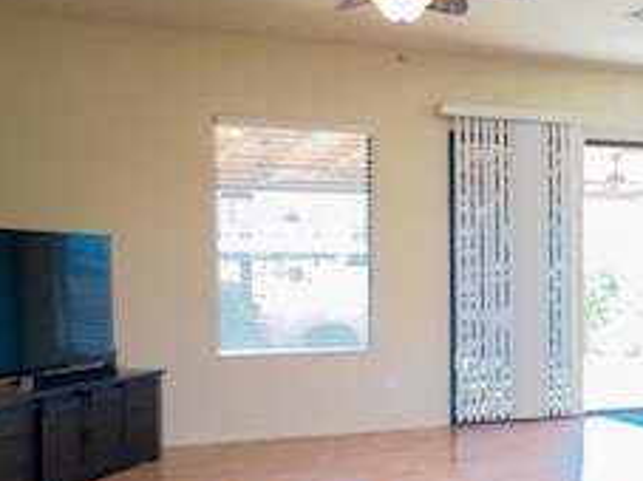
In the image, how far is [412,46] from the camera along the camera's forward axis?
7.61 meters

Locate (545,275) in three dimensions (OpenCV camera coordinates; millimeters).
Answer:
(1754, 273, 7813)

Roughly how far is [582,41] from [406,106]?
1.41 meters

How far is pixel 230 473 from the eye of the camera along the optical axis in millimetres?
6152

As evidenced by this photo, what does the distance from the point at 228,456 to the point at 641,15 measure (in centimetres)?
392

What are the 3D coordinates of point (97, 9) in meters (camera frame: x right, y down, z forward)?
(-1.35, -1.44, 6.94)

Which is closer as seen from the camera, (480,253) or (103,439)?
(103,439)

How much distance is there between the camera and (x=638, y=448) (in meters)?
6.41

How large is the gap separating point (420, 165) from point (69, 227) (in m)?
2.48

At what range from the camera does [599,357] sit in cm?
928

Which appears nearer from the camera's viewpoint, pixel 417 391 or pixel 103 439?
pixel 103 439

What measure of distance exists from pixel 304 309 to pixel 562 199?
7.30 feet

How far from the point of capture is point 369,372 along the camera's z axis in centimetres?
756

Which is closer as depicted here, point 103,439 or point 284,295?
point 103,439

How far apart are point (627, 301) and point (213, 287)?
392cm

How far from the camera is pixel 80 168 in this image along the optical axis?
23.5 ft

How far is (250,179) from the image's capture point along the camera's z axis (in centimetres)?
747

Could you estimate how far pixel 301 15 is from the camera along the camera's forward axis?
679 centimetres

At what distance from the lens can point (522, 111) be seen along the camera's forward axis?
7891mm

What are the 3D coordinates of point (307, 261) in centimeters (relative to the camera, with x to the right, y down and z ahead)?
(-8, 16, 757)

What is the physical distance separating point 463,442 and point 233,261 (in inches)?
81.0
